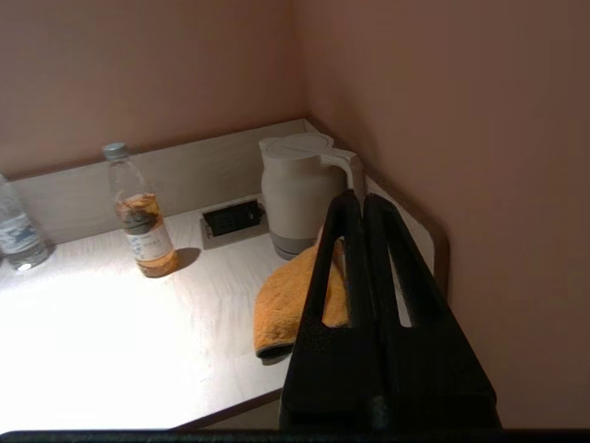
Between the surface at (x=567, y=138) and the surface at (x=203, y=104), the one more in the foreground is the surface at (x=567, y=138).
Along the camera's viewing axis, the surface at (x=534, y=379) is 36.3 centimetres out.
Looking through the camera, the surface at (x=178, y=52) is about 77.3 centimetres away.
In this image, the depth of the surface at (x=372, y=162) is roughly 59.3 centimetres.
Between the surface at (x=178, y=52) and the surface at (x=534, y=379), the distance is 77.3 centimetres.
